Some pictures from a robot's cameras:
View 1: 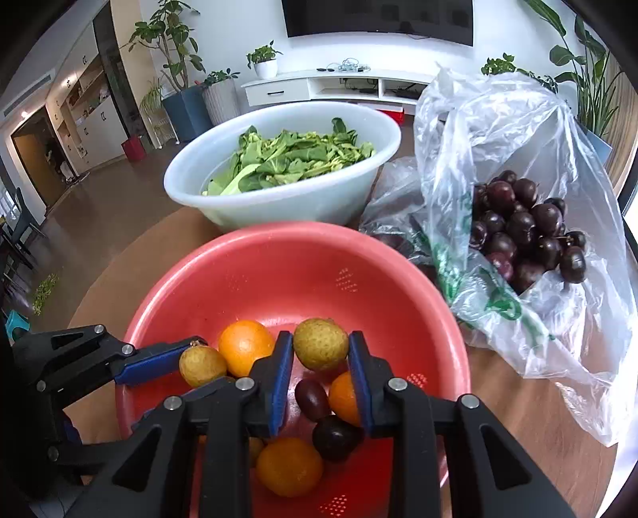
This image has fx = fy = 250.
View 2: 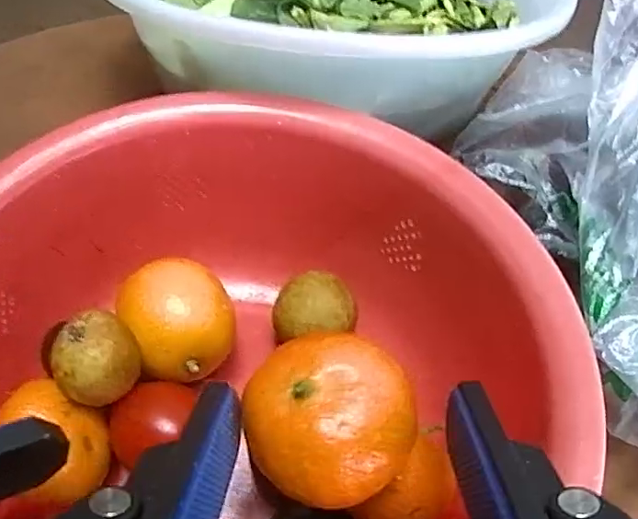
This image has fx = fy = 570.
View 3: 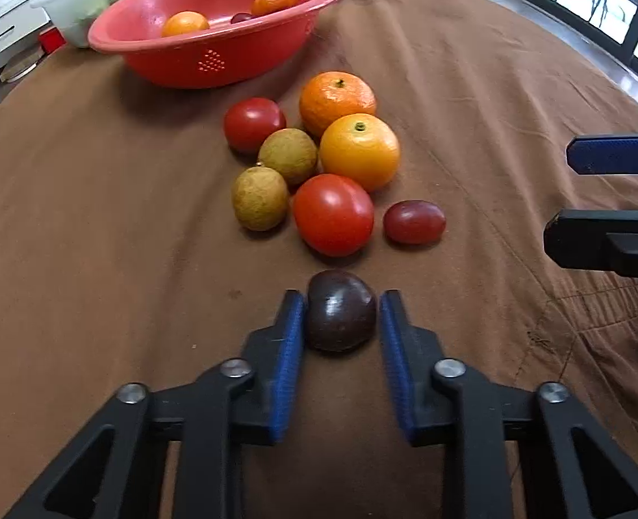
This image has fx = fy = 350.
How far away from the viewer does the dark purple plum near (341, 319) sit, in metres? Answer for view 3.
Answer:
0.116 m
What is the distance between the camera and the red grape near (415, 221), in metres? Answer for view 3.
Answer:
0.140 m
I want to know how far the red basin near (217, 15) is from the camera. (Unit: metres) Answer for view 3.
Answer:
0.259 m
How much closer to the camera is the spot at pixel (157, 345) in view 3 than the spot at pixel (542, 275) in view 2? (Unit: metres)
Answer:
0.021 m
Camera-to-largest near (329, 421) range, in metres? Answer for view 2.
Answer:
0.102 m
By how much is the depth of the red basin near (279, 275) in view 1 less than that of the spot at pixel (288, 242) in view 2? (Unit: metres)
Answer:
0.031 m
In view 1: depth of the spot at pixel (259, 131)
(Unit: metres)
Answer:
0.282 m
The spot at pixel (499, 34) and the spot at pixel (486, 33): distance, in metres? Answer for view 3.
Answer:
0.015 m
